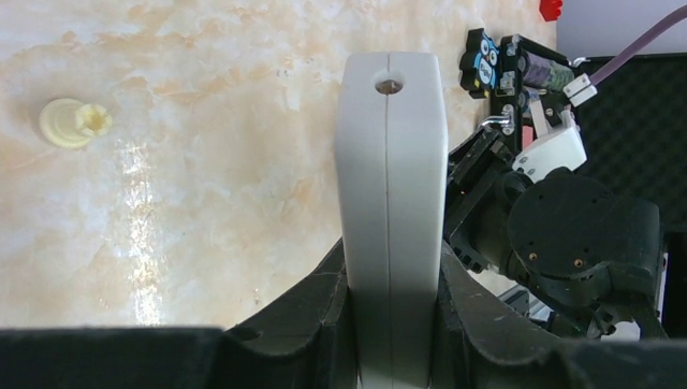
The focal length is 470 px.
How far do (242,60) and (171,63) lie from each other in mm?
49

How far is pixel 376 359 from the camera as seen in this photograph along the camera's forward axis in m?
0.110

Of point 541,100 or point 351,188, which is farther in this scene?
point 541,100

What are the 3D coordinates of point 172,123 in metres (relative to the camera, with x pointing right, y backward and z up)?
(-0.100, -0.283, 0.042)

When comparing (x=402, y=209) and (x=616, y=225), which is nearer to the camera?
(x=402, y=209)

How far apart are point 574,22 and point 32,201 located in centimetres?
81.8

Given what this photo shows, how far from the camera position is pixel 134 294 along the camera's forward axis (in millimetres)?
274

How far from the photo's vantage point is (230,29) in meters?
0.306

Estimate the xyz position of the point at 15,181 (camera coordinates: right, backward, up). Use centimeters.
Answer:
(-15.2, -23.2, 0.6)

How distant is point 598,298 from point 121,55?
0.287m

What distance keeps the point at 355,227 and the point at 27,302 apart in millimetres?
220

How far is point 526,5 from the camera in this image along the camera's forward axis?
63.5 centimetres

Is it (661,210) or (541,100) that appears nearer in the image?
(541,100)

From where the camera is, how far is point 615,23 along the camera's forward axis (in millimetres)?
716

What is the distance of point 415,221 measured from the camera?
0.085 metres

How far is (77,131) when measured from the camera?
0.231 m

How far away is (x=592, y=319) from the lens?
9.90 inches

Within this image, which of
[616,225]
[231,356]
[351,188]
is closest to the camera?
[231,356]

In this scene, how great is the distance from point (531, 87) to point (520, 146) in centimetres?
8.9

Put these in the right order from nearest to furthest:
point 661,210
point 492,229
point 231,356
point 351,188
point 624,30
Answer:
point 231,356 → point 351,188 → point 492,229 → point 661,210 → point 624,30

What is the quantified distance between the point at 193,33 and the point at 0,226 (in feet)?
0.469

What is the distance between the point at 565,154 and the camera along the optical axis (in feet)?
1.095

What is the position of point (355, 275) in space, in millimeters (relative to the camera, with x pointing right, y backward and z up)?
(3, -95, -16)
